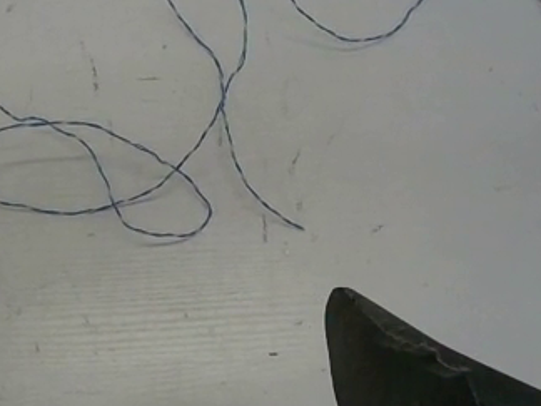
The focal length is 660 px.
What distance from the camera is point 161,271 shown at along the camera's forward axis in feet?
1.167

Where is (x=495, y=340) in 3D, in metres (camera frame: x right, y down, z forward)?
(0.121, 0.075, 0.372)

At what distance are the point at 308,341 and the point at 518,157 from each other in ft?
0.541

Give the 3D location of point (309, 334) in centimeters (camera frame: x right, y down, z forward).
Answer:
(2.0, 7.2, 35.8)

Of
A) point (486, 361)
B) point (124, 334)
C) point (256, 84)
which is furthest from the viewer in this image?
point (256, 84)

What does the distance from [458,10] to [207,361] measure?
0.857 ft

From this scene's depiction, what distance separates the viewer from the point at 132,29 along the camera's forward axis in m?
0.391

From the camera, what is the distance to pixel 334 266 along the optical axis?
370 mm

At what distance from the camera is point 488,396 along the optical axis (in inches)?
3.51

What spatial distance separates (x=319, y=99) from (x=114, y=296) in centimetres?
16.6

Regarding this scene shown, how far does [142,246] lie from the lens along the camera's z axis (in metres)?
0.358

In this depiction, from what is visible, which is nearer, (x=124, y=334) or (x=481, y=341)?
(x=124, y=334)

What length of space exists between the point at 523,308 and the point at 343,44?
183mm

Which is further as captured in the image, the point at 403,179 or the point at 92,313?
the point at 403,179

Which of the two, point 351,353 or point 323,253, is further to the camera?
point 323,253

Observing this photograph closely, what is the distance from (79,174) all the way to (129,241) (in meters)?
0.049

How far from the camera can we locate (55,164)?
0.363 metres

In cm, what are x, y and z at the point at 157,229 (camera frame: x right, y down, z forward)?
(-6.3, 1.5, 36.2)

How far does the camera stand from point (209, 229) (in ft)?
1.200

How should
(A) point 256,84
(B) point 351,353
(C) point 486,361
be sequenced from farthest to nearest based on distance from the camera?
(A) point 256,84 > (C) point 486,361 > (B) point 351,353

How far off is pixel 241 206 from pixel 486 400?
28.9cm

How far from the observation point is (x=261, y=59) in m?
0.397

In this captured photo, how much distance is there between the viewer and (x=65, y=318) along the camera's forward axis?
1.121ft
